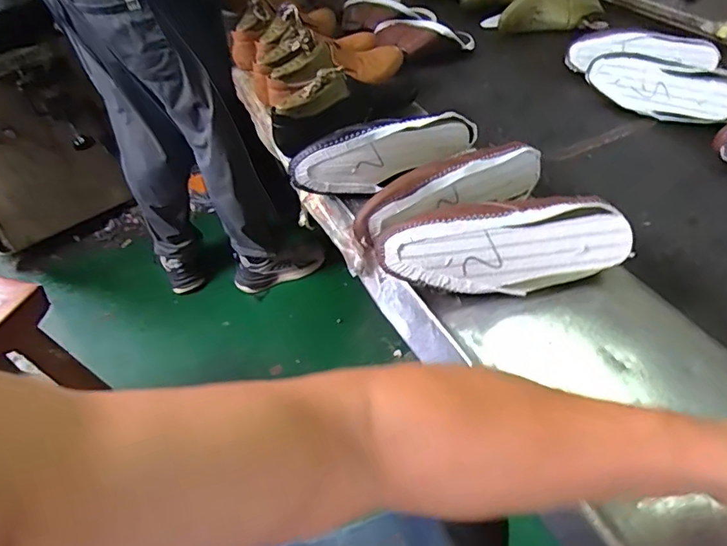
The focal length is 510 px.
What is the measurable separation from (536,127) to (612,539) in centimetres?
67.2

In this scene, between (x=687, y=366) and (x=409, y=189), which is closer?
(x=687, y=366)

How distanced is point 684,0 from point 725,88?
57.1 cm

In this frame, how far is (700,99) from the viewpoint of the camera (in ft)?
2.58

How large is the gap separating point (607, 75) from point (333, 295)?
0.99m

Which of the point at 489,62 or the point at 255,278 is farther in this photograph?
the point at 255,278

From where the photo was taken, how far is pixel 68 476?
0.21m

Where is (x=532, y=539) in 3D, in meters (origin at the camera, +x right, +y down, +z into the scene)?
(0.316, 0.495, 0.939)

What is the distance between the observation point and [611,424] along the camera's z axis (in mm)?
295

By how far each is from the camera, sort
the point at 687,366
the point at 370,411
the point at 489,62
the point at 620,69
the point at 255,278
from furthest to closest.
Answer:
the point at 255,278, the point at 489,62, the point at 620,69, the point at 687,366, the point at 370,411

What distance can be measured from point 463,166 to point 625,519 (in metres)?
0.38

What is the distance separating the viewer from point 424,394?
12.04 inches

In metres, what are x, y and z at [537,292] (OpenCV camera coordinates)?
(0.189, 0.021, 0.545)

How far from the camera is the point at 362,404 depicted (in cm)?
29.3

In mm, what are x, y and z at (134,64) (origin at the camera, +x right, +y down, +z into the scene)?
(-467, -425, 1064)

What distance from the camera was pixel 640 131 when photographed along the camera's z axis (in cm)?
83.9

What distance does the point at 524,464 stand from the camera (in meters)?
0.29

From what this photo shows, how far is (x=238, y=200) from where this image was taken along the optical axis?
4.526 feet

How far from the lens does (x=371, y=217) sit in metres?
0.56

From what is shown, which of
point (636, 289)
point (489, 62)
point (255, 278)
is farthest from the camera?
point (255, 278)

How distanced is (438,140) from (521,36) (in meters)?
0.65

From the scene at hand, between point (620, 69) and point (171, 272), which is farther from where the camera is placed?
point (171, 272)

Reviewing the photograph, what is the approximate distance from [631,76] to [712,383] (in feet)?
2.02
